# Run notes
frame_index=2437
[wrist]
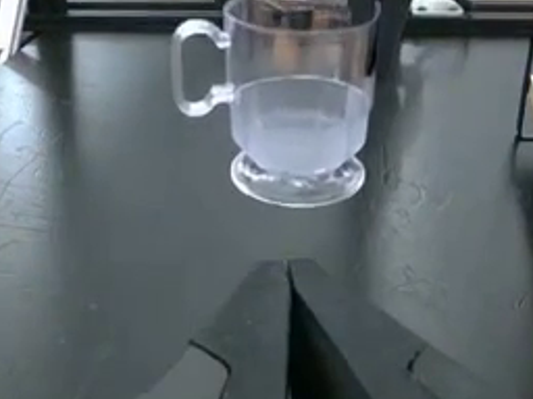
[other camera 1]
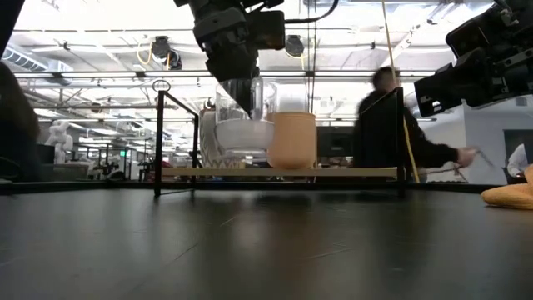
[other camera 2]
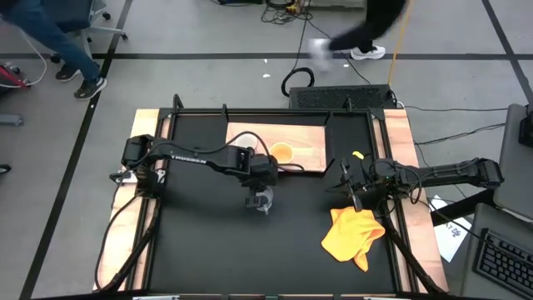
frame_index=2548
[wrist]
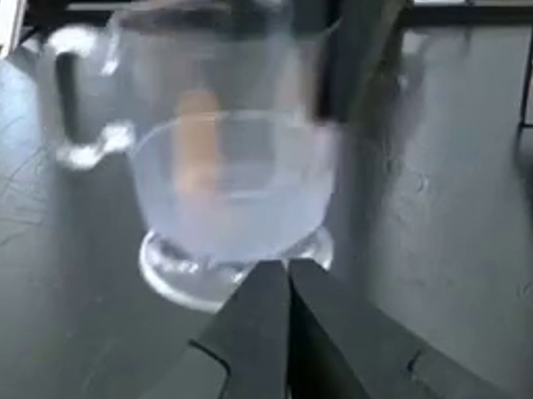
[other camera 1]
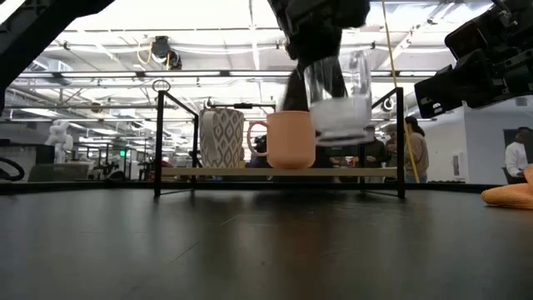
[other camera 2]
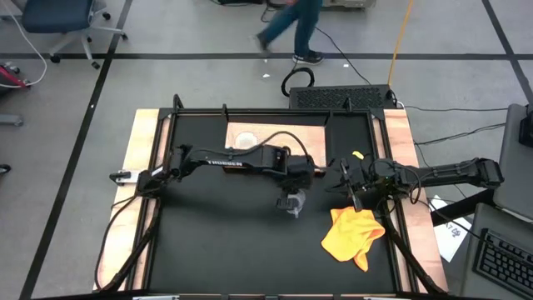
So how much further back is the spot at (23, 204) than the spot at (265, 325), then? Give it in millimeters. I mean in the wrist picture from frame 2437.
300 mm
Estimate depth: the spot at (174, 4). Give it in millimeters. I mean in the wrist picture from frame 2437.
651 mm
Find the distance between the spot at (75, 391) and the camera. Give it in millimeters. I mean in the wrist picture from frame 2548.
263 mm
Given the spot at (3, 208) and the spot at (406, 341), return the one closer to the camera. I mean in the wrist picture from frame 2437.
The spot at (406, 341)
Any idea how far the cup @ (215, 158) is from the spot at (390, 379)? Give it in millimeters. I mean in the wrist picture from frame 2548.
138 mm
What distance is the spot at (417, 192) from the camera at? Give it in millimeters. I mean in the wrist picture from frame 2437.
393 mm
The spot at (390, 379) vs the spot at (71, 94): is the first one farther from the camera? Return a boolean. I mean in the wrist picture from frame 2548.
False
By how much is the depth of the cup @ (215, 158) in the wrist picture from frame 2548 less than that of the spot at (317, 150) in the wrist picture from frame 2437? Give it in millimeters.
124 mm
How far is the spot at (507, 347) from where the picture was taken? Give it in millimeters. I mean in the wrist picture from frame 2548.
283 mm
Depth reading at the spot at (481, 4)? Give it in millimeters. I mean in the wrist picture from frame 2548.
599 mm
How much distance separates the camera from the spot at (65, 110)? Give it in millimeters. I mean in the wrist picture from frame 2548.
481 mm
